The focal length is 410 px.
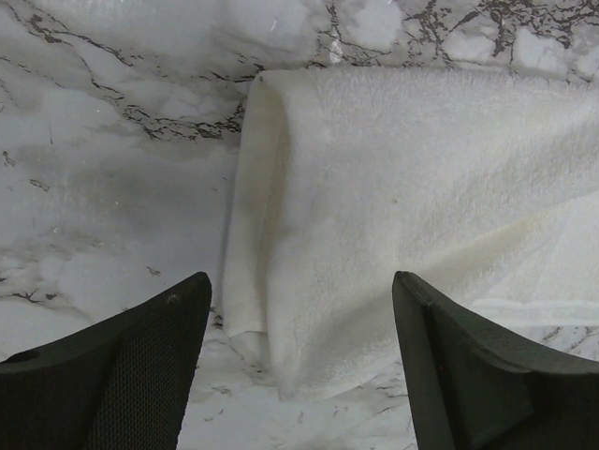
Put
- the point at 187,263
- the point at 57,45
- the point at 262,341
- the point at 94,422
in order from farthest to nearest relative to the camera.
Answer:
the point at 262,341
the point at 187,263
the point at 57,45
the point at 94,422

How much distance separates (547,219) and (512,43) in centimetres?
10.6

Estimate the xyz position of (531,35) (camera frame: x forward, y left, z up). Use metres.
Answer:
(0.186, -0.110, 0.090)

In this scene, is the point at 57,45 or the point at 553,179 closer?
the point at 57,45

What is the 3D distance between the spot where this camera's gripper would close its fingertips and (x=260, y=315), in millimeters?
62

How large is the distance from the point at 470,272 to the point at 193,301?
16.9 cm

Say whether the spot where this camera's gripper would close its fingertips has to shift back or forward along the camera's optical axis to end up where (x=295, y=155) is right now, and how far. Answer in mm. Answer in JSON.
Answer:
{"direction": "forward", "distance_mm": 27}

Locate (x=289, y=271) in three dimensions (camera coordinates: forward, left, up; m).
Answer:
(0.197, 0.004, -0.023)

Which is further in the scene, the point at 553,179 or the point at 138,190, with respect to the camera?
the point at 553,179

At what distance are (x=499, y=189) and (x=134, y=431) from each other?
200mm

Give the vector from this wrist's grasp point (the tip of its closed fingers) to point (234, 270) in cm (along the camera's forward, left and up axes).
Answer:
(4.1, 3.1, -0.1)

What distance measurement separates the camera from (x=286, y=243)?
191mm

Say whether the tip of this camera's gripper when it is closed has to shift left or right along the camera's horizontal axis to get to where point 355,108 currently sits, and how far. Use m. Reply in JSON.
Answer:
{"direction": "right", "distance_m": 0.023}

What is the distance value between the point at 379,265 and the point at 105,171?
0.135 meters

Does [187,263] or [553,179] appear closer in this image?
[187,263]

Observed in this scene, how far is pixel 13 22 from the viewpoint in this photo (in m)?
0.134

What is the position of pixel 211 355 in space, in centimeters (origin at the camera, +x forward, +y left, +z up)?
(20.5, 4.4, -6.6)

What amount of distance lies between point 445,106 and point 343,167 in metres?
0.056

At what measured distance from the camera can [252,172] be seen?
0.174m

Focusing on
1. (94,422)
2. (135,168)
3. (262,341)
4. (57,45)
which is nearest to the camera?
(94,422)

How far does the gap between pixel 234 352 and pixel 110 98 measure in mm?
130

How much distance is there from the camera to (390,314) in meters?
0.229

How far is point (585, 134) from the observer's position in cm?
20.5

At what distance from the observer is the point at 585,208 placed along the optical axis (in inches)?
9.40

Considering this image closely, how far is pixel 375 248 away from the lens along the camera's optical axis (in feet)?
0.681

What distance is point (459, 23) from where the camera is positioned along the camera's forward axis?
0.174 metres

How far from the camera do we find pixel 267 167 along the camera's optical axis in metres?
0.175
